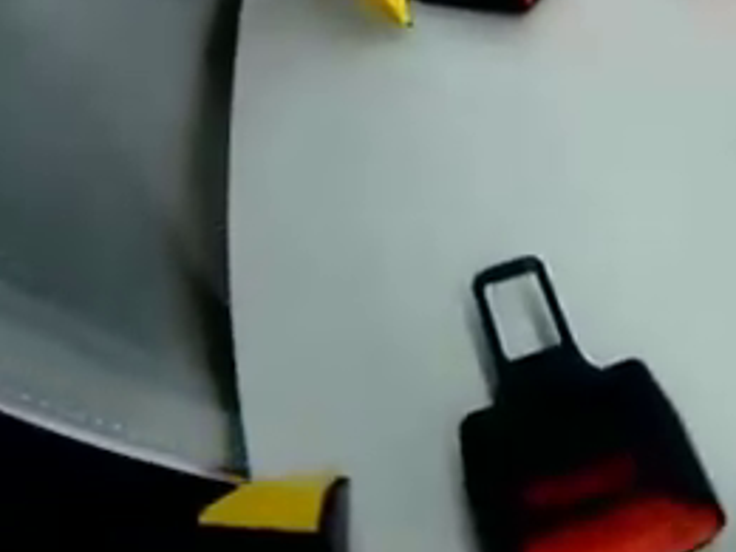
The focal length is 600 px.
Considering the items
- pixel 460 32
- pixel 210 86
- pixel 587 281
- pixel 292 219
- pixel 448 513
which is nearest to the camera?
pixel 448 513

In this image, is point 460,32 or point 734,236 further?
point 460,32

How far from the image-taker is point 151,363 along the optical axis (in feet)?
0.621

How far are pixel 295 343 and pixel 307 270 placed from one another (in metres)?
0.027

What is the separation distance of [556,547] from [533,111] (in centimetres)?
15.6

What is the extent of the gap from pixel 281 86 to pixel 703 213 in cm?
19.5

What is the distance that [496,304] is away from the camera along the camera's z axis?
0.560ft

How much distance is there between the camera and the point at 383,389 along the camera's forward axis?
169mm

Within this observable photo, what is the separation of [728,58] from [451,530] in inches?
7.80

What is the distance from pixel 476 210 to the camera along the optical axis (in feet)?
0.629

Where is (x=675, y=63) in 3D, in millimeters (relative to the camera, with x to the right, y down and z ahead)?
(116, -83, 198)

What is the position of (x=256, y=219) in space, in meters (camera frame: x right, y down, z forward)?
(-0.043, -0.021, 0.226)

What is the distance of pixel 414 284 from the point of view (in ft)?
0.605

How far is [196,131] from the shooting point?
0.946ft

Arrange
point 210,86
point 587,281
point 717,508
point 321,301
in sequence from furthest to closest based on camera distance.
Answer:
1. point 210,86
2. point 321,301
3. point 587,281
4. point 717,508

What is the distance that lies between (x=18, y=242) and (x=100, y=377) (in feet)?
0.162

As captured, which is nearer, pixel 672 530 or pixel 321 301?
pixel 672 530

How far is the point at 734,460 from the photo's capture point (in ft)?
0.399

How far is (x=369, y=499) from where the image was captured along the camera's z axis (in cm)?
15.3

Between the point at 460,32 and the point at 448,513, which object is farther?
the point at 460,32

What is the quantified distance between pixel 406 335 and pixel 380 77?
0.126m

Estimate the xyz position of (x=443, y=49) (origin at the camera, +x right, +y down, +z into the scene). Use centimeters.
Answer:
(3.0, -9.9, 24.8)

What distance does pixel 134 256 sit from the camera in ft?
0.697
